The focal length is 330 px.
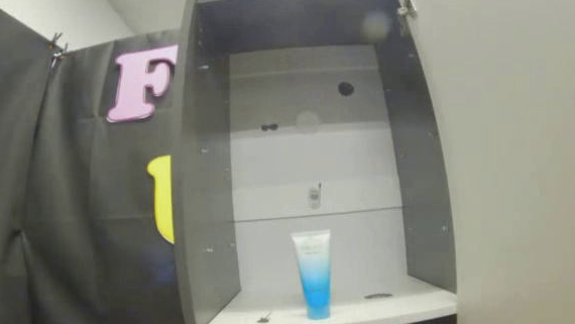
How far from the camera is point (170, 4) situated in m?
2.351

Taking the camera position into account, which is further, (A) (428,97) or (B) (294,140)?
(B) (294,140)

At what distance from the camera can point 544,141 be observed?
21.3cm

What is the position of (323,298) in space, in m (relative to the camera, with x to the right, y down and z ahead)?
(0.048, 0.211, 0.403)

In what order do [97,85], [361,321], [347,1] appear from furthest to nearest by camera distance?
[97,85]
[347,1]
[361,321]

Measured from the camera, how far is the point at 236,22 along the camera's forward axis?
0.625 m

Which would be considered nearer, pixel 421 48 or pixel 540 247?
pixel 540 247

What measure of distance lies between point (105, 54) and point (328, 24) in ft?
3.135

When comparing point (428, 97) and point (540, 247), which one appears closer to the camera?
point (540, 247)

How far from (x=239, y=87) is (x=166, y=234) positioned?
49.9 cm

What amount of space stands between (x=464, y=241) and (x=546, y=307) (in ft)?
0.557

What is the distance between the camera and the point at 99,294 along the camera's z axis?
787mm

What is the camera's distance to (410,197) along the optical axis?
622 mm

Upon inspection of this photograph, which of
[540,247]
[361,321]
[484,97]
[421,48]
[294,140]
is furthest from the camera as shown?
[294,140]

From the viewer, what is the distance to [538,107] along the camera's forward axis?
0.711 feet

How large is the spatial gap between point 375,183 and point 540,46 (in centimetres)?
53.0

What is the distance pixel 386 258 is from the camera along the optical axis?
65.1 cm

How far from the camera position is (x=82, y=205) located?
869mm

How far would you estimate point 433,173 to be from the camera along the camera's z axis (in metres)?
0.498

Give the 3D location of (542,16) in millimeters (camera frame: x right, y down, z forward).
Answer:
(214, -149, 184)

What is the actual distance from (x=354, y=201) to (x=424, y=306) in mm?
340

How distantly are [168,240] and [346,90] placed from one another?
66.6cm

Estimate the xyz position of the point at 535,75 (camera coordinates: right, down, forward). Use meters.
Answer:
(0.217, -0.093, 0.214)
